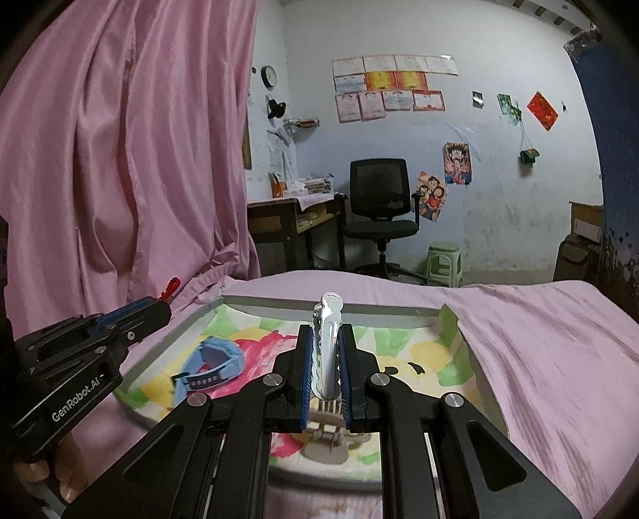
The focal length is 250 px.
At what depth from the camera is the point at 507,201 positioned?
5.296ft

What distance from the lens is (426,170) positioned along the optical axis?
1.759 m

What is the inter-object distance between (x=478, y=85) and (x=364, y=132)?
3.968 feet

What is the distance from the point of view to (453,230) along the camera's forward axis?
72.43 inches

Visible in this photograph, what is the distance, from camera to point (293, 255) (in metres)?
1.025

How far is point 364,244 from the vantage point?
81.69 inches

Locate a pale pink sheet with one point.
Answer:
[538,331]

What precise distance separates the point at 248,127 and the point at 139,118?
83.6 cm

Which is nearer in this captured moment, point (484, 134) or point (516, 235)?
point (484, 134)

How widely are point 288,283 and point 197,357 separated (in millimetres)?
318

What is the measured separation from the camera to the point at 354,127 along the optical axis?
1797mm

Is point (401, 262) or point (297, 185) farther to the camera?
point (401, 262)

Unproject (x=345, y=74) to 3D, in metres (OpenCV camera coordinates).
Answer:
(0.214, -1.713, 1.647)

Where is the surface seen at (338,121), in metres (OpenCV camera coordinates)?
(0.142, -1.251, 1.811)

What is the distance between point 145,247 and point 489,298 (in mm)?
774

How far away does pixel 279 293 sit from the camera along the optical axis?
1.585ft

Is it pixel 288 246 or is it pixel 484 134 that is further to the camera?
pixel 484 134

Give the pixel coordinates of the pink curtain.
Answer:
(120, 159)

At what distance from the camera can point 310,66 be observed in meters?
1.685

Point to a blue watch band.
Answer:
(215, 365)
